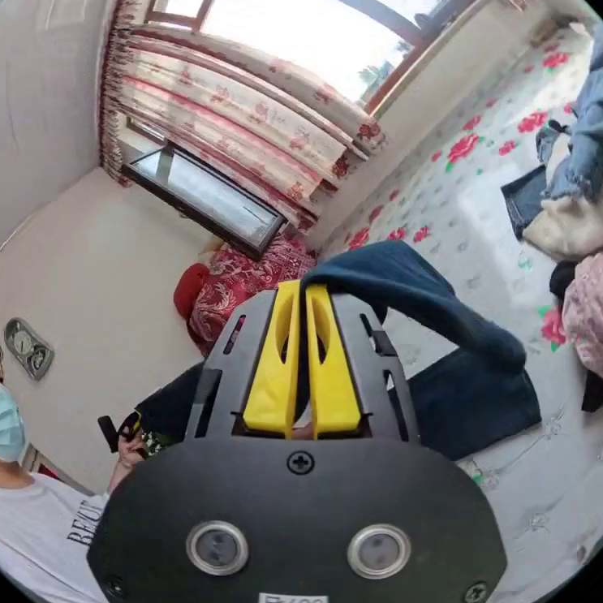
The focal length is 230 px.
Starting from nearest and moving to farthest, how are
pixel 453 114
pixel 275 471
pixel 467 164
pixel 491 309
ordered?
pixel 275 471, pixel 491 309, pixel 467 164, pixel 453 114

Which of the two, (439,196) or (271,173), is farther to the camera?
(271,173)

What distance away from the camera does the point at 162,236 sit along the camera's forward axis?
6.581 feet

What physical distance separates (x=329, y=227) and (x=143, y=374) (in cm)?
180.9

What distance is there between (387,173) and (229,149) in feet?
3.726

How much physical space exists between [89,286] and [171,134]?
57.30 inches

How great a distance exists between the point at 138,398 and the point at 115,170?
2.534 metres

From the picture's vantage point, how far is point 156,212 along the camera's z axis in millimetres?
2102

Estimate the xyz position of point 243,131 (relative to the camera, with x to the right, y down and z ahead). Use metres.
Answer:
(-0.396, -1.174, 1.280)

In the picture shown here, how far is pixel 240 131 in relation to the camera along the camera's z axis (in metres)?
1.276

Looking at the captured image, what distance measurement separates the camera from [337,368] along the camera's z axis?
74mm

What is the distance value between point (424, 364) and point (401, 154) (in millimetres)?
1305

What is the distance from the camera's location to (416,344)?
0.554 metres

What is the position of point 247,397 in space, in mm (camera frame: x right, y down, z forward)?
(-17, 30, 67)

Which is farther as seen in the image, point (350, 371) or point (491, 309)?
point (491, 309)

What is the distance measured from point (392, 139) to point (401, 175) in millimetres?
238

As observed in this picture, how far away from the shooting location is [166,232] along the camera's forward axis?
6.721 ft

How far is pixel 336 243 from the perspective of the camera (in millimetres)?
1636

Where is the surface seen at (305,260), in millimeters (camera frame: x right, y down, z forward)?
(33, -327, 1819)

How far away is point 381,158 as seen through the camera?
1.223 metres

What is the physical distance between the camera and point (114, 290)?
5.004 feet

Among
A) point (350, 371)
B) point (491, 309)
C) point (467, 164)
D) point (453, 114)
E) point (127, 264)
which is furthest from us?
point (127, 264)

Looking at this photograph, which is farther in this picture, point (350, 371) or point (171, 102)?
point (171, 102)
